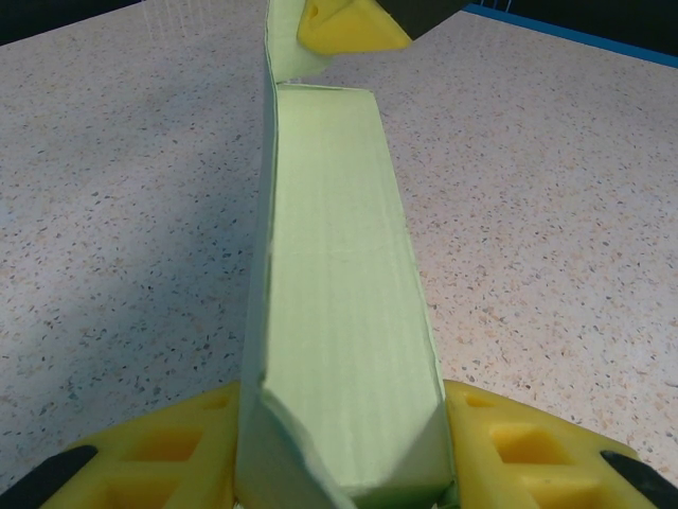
What vertical correction in the tool frame aligns the tool tip with the box at (334,265)? 2.6 cm up
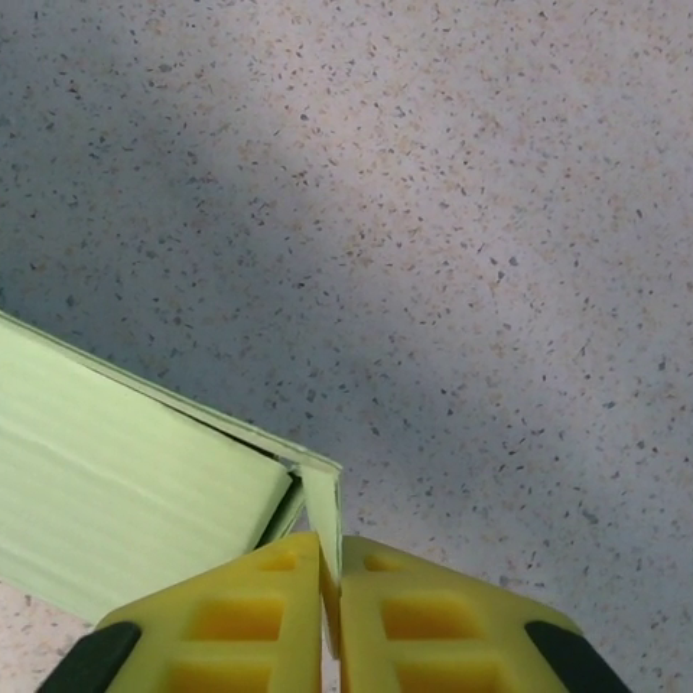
What vertical correction in the tool frame aligns the tool tip with the box at (45,462)? 0.8 cm up
